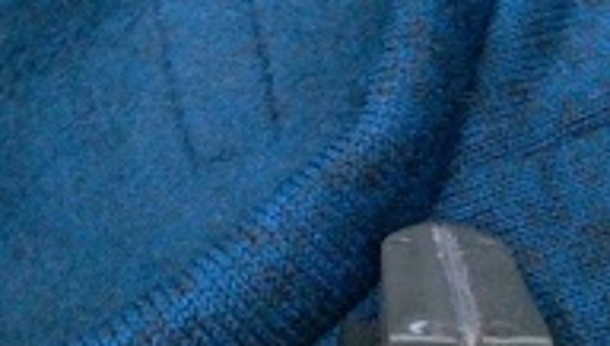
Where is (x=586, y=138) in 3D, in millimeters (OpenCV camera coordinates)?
(43, -5, 104)

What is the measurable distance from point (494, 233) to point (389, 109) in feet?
0.077

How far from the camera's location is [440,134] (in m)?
0.104

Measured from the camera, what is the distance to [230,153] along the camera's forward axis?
0.368 ft

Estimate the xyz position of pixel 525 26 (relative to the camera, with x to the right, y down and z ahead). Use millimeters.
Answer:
(38, -25, 118)

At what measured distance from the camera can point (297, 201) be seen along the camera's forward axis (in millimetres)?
94

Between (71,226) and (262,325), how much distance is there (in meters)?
0.038

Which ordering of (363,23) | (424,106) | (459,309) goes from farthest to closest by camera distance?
(363,23) > (424,106) > (459,309)

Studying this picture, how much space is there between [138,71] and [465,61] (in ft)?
0.191

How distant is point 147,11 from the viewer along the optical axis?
137 millimetres

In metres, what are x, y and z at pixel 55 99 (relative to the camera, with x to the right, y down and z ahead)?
(-0.044, -0.013, 0.128)

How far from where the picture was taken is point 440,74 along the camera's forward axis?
106 millimetres

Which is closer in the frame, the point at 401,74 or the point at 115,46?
the point at 401,74

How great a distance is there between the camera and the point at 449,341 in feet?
0.230

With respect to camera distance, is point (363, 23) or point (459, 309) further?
point (363, 23)

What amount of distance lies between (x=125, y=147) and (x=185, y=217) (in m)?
0.020

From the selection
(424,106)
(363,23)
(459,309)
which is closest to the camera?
(459,309)

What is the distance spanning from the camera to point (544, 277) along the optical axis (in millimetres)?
93

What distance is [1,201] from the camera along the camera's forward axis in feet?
0.383

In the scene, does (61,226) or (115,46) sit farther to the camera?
(115,46)

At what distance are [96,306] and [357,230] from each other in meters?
0.040

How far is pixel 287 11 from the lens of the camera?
130mm

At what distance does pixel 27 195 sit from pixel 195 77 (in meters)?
0.034
